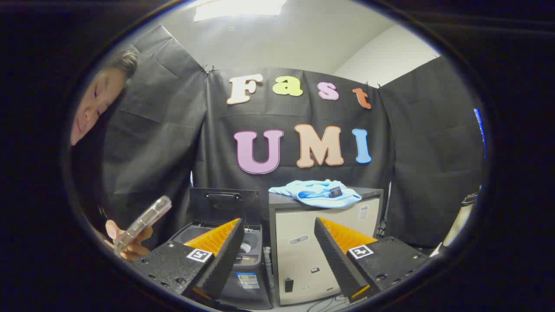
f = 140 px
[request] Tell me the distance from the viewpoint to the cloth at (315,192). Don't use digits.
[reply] three hundred fifty-two millimetres
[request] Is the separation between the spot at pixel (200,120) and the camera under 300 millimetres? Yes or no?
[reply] no
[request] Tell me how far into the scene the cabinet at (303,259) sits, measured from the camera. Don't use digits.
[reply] three hundred twenty-four millimetres
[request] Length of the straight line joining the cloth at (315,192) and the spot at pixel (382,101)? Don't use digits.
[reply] one thousand four hundred millimetres
